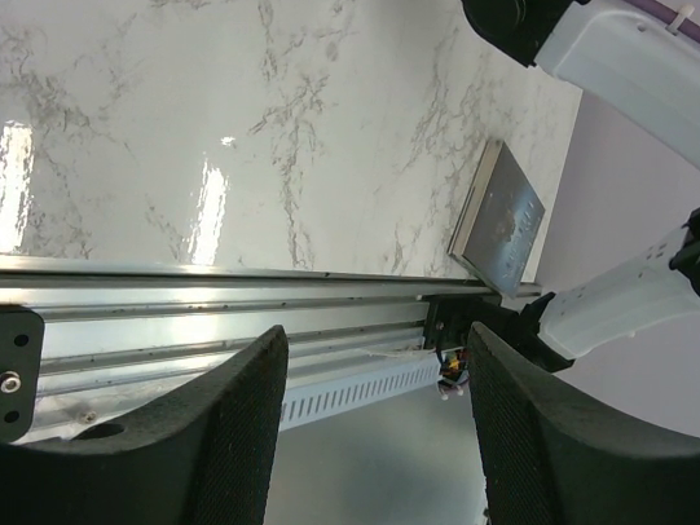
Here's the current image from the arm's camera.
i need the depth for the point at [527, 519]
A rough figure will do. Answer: 0.09 metres
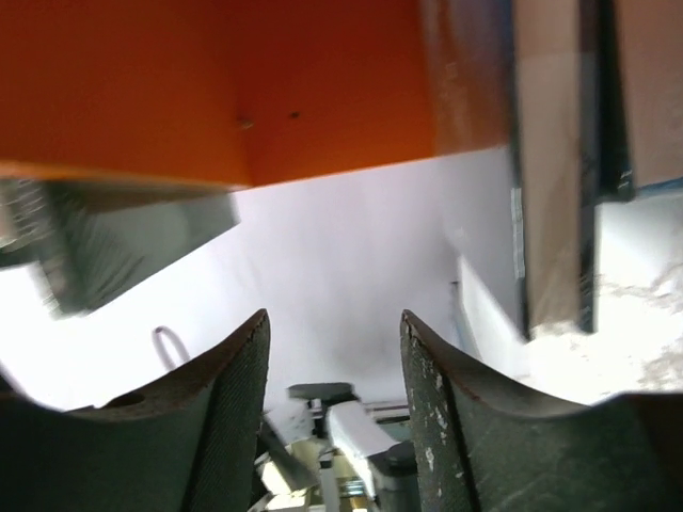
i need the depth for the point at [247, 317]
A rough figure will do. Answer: 0.77 metres
